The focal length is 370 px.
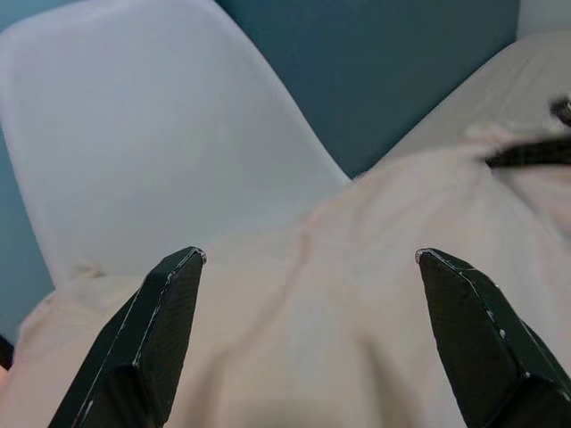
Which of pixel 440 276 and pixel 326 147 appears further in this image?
pixel 326 147

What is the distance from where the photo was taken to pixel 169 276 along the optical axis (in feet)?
0.28

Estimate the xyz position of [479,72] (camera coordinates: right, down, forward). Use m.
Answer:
(0.473, -0.343, 0.887)

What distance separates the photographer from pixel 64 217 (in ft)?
1.26

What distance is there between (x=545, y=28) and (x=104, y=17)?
3.390 feet

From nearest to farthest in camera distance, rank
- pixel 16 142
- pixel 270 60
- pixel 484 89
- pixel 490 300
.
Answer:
pixel 490 300 < pixel 16 142 < pixel 270 60 < pixel 484 89

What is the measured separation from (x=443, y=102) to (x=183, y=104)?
652 millimetres

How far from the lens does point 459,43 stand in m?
0.82

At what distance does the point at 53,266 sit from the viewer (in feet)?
1.25

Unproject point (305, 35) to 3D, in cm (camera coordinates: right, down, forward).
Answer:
(2.6, -24.7, 50.5)

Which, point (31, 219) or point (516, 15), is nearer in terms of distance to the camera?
point (31, 219)

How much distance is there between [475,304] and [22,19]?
18.80 inches

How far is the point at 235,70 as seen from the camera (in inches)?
18.16

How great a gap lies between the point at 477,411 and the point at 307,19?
524 millimetres

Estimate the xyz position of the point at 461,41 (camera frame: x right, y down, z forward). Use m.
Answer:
(0.399, -0.391, 0.825)

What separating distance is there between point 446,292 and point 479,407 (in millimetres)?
27

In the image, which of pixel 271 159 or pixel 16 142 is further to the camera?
pixel 271 159

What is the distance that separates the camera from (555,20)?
35.53 inches

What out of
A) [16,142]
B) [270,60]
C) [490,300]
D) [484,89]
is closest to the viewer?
[490,300]

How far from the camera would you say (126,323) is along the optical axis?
74mm

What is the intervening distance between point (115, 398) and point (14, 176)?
1.401ft

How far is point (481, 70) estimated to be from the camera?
888mm

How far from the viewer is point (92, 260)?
0.40m
